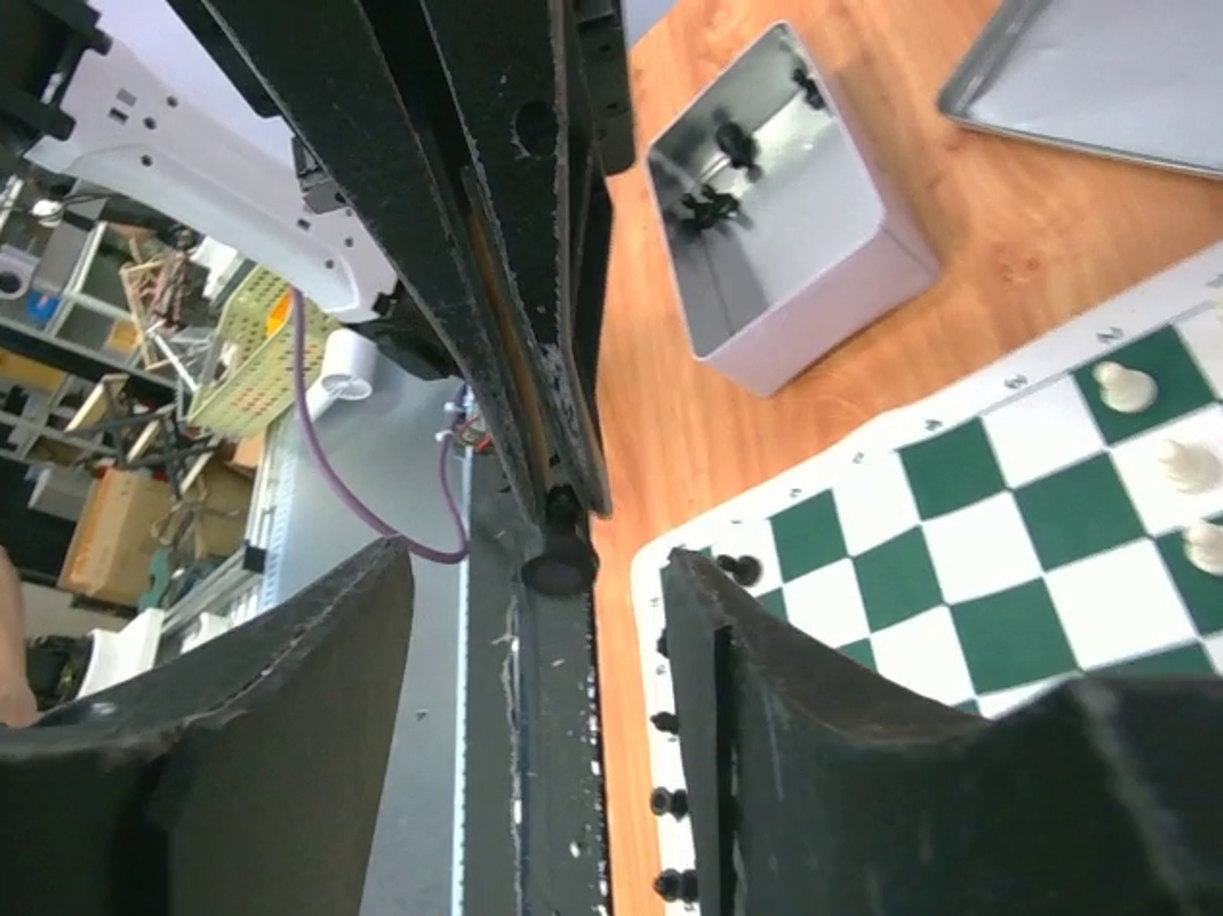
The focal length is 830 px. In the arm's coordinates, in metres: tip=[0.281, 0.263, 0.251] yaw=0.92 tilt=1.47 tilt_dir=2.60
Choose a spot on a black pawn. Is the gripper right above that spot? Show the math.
Black pawn: at (677, 889)
Going straight down, the gripper lands at: (1032, 754)
Offset right in the picture ≈ -0.139 m
Offset up in the picture ≈ -0.037 m
Picture right, in the arm's axes = (cos(yaw), sin(yaw)) = (cos(0.92), sin(0.92)) = (0.606, 0.796)
Picture up, in the arm's axes = (-sin(yaw), cos(yaw)) = (-0.796, 0.606)
Move = offset right · picture right + offset up · picture up = -0.139 · (0.606, 0.796) + (-0.037) · (-0.796, 0.606) = (-0.055, -0.133) m
Target = tip + move = (0.281, 0.263) + (-0.055, -0.133) = (0.226, 0.130) m
Length of the move = √((-0.055)² + (-0.133)²) = 0.144 m
Lined up (within 0.02 m)? 0.144 ≥ 0.02, so no
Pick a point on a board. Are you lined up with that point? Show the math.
Board: at (967, 549)
Going straight down, the gripper lands at: (1032, 754)
Offset right in the picture ≈ -0.003 m
Offset up in the picture ≈ 0.080 m
Picture right, in the arm's axes = (cos(yaw), sin(yaw)) = (cos(0.92), sin(0.92)) = (0.606, 0.796)
Picture up, in the arm's axes = (-sin(yaw), cos(yaw)) = (-0.796, 0.606)
Move = offset right · picture right + offset up · picture up = -0.003 · (0.606, 0.796) + 0.080 · (-0.796, 0.606) = (-0.065, 0.046) m
Target = tip + move = (0.281, 0.263) + (-0.065, 0.046) = (0.216, 0.309) m
Length of the move = √((-0.065)² + 0.046²) = 0.080 m
Lined up (within 0.02 m)? 0.080 ≥ 0.02, so no
